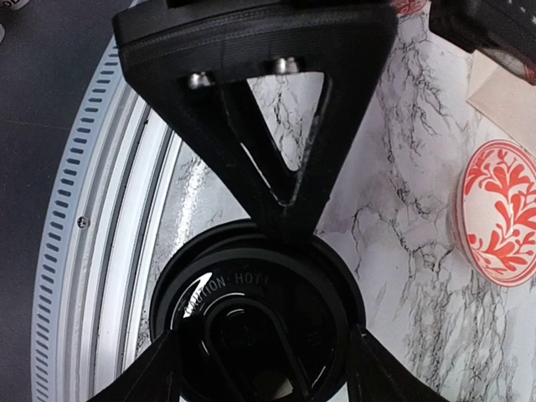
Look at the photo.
Is the red patterned bowl at pixel (494, 219) positioned less than 40cm from the arm's fingertips?
Options: Yes | No
Yes

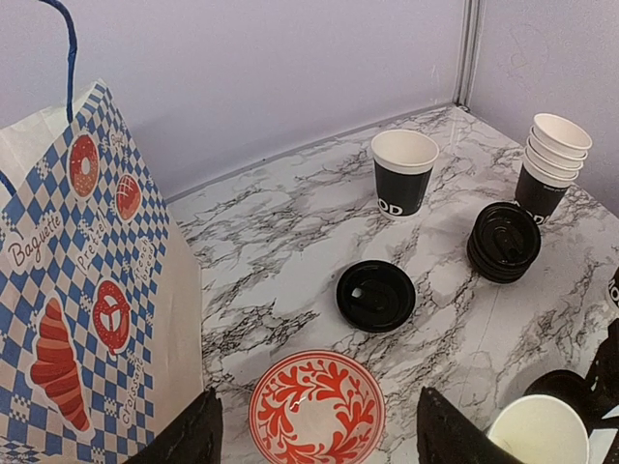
Is the black lid at pixel (374, 289) positioned less than 50cm from the arm's fingertips?
Options: No | Yes
Yes

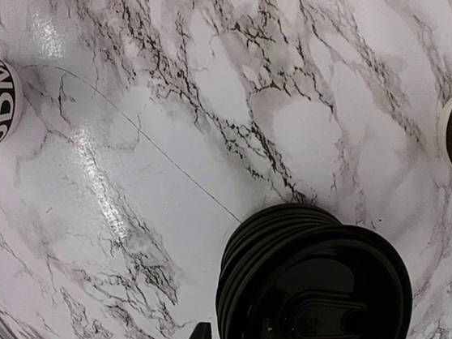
Is the cup at pixel (1, 87) positioned less than 8cm from the arm's fingertips?
Options: Yes | No
No

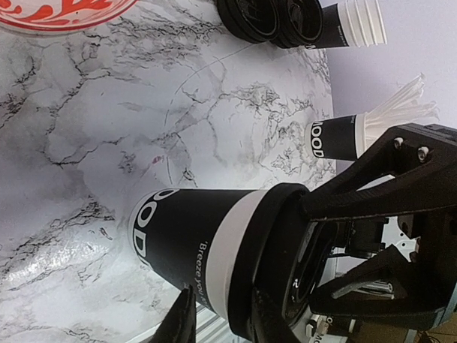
Is the red patterned bowl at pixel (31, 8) positioned less than 7.8cm from the arm's fingertips?
Options: No | Yes
No

